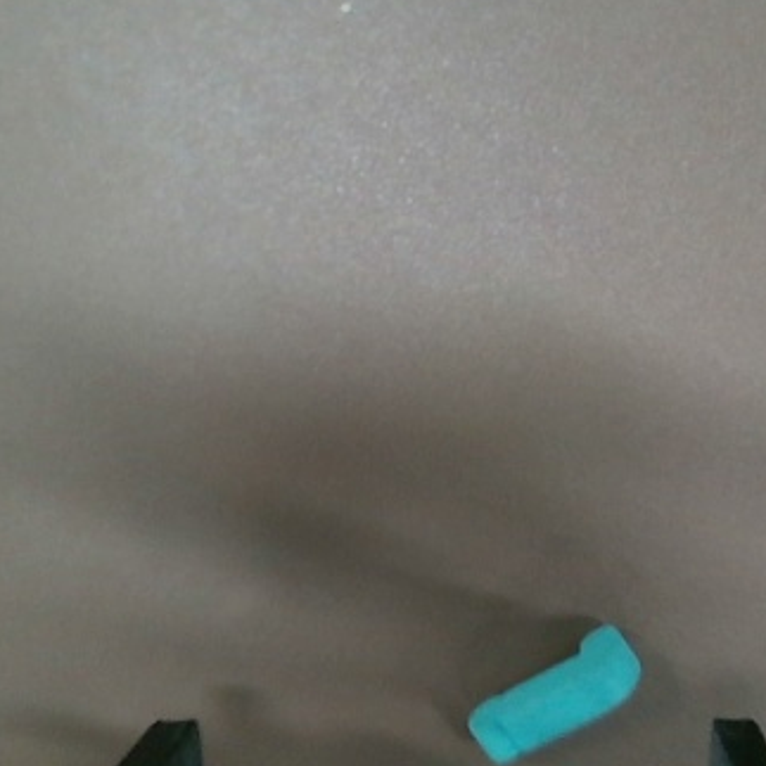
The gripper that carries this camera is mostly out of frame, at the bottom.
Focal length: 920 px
- Find: distance between gripper tips and the teal short bar seen at (556,698). (Unit: cm)
- approx. 1.9 cm
